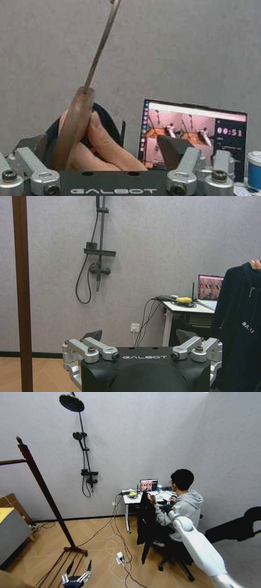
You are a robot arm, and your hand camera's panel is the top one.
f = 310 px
1. depth of the surface at (260,41)
1.21 m
2. Camera-to-surface at (245,58) range?
1.22 m
3. How far is the surface at (117,77) from me, looking through this camera?
1.22 m
4. Quick check: how far is the surface at (71,70) from the surface at (260,41)?
0.71 m
5. distance from camera to the surface at (71,70)?
1.21 m
6. What's the distance from my viewpoint to the surface at (158,34)?
1.20 m
7. In this picture, how far from the camera is the surface at (184,128)?
1.07 m
8. Range to the surface at (228,138)?
1.08 m
